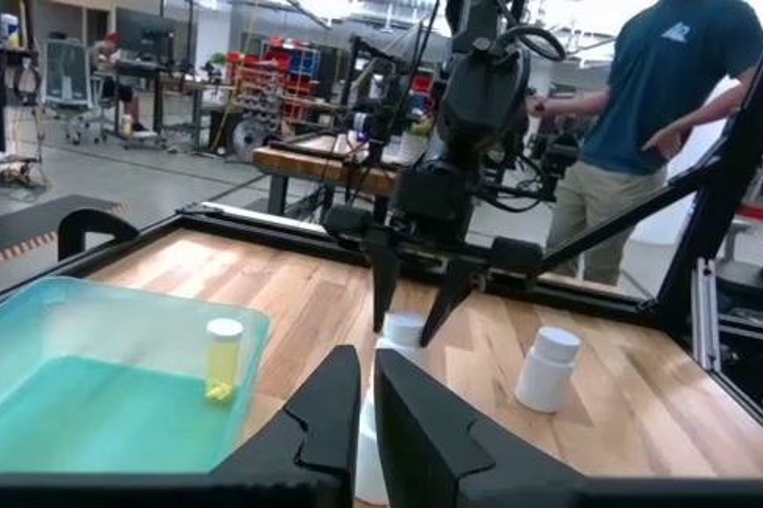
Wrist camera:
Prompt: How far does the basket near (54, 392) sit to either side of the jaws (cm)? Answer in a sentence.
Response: That's 21.5 cm left.

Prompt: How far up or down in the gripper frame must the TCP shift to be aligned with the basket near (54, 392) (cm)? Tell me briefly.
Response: Roughly 14.9 cm down.

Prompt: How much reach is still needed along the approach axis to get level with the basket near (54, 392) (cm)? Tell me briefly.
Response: Estimated 23.4 cm.

